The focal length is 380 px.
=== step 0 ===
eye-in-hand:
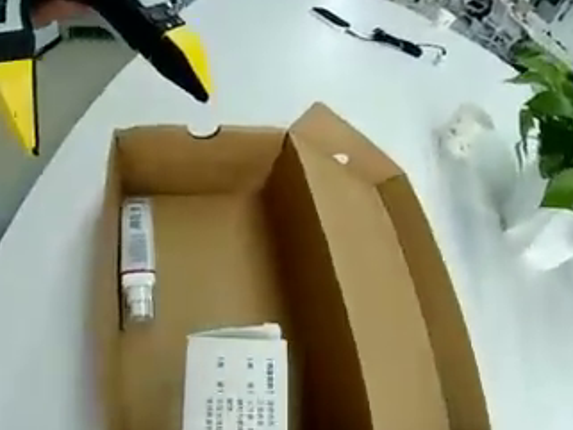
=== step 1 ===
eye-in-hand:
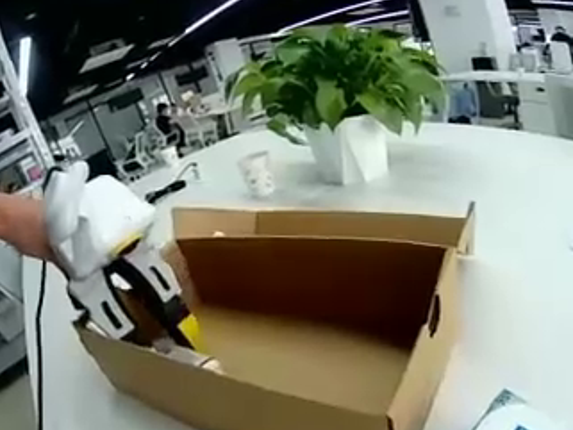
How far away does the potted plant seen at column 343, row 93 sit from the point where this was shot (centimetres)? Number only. 60.2
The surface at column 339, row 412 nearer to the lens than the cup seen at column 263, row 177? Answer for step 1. yep
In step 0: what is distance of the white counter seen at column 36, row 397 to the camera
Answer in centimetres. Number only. 21.5
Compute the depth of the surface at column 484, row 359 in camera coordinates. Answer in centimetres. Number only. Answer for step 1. 25.5
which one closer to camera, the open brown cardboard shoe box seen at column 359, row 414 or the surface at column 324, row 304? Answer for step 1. open brown cardboard shoe box seen at column 359, row 414
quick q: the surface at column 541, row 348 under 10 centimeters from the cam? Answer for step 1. nope
